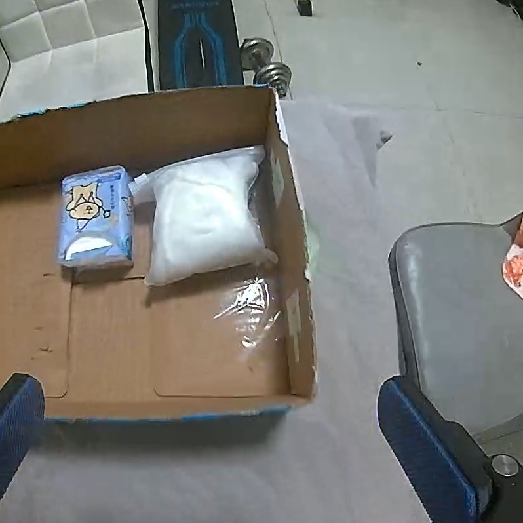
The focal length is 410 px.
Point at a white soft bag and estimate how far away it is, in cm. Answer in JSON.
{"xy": [206, 217], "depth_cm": 32.6}
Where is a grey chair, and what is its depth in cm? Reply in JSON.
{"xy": [462, 303], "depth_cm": 62.7}
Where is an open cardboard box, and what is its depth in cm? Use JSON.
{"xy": [301, 237], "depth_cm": 27.5}
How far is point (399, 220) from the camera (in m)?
1.139
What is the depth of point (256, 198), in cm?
37.9
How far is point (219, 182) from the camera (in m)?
0.334
